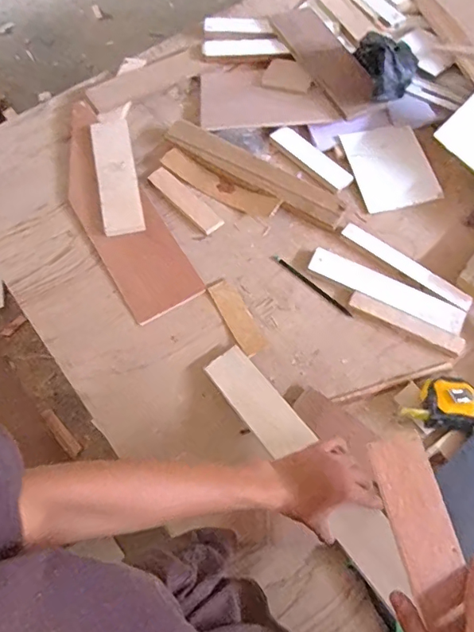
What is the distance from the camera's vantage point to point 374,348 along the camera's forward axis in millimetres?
791

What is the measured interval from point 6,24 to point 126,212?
2009 mm

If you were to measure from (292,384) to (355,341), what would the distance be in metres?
0.13

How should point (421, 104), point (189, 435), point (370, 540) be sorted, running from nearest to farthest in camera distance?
point (370, 540)
point (189, 435)
point (421, 104)

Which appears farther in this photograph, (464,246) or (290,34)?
(290,34)

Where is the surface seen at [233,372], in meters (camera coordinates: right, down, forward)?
(-0.005, 0.085, 0.727)

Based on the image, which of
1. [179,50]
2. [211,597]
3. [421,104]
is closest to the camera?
[211,597]

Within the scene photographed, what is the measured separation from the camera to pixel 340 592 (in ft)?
2.12

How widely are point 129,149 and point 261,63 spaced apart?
0.35m

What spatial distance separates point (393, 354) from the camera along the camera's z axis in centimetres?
78.4

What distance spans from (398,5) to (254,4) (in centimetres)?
33.5

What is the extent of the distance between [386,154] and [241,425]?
23.31 inches

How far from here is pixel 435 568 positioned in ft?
1.52

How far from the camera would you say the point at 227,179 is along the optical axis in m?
0.93

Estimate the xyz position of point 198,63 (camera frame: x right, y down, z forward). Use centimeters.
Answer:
(-8.3, -54.5, 105.3)

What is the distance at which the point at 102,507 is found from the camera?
435mm

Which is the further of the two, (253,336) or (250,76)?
(250,76)

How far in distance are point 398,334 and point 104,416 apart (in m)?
0.49

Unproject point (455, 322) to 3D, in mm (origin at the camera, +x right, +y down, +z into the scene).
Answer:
(353, 11, 788)

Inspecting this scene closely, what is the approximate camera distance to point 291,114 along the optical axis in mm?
974

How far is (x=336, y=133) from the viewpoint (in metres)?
0.96

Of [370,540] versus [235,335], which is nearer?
[370,540]

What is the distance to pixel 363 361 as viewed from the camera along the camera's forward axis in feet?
2.56
